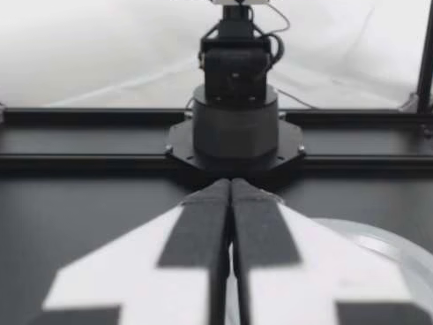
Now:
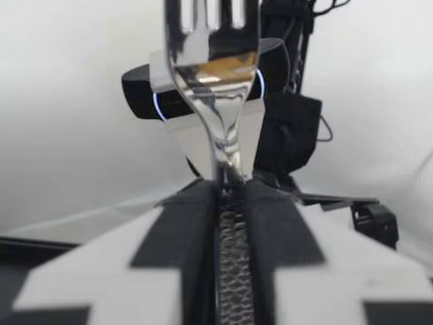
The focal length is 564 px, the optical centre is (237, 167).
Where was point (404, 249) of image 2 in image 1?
[354, 93]
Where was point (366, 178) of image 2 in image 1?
[321, 40]
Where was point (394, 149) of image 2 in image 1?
[341, 11]
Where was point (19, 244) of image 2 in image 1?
[46, 111]
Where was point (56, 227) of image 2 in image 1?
[73, 102]
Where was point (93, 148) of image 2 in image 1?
[95, 36]
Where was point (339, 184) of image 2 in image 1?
[300, 48]
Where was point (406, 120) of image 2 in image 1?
out of view
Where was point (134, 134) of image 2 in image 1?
[127, 22]
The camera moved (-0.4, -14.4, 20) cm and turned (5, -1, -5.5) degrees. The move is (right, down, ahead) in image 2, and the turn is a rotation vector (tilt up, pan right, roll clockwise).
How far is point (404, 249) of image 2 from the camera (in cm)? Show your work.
In image 1: (354, 93)
Lens distortion: small
With the camera's turn undone = (354, 93) rotated by (-5, 1, 5.5) degrees = (368, 154)
Parallax in y = 154 - 249 = -95 px
Pixels from centre = 154 - 167 = -13 px
Depth = (focal length × move down - pixels from centre × move ahead) / parallax = (564 × (-14.4) - (-13) × 20) / (-95) = (-8121.6 - (-260)) / (-95) = -7861.6 / (-95) = 82.8 cm
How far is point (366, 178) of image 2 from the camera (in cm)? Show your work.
In image 1: (321, 40)
Lens distortion: small
With the camera's turn undone = (321, 40) rotated by (-5, 1, 5.5) degrees = (339, 99)
Parallax in y = 99 - 178 = -79 px
Pixels from centre = 99 - 167 = -68 px
Depth = (focal length × move down - pixels from centre × move ahead) / parallax = (564 × (-14.4) - (-68) × 20) / (-79) = (-8121.6 - (-1360)) / (-79) = -6761.6 / (-79) = 85.6 cm
